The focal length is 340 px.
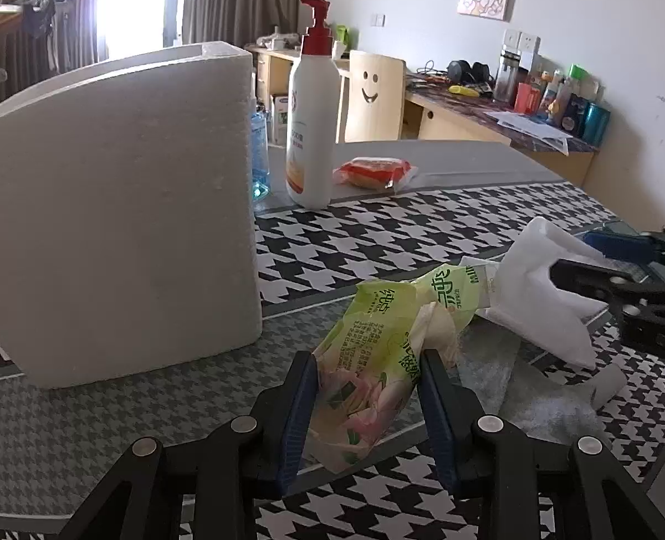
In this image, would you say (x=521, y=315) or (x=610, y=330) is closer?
(x=521, y=315)

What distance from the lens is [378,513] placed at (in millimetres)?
128

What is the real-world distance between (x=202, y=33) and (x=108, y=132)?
358.9cm

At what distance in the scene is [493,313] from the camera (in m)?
0.183

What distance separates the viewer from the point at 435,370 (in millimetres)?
100

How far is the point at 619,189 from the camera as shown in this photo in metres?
0.837

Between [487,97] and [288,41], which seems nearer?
[487,97]

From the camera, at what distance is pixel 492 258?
0.938 feet

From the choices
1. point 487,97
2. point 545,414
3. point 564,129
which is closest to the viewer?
point 545,414

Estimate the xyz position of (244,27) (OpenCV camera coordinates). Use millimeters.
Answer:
(-958, -2430, 2737)

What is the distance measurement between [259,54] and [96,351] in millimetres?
2982

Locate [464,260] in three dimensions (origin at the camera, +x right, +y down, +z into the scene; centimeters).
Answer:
(11.3, -0.9, 28.0)

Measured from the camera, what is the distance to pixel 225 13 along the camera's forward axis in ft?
8.378

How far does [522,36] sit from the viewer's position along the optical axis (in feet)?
3.205

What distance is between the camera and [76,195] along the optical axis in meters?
0.103

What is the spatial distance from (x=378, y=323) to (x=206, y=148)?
0.091 metres

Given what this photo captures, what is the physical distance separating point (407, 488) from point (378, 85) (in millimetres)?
1149

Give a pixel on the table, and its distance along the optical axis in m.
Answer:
[363,230], 0.305 m
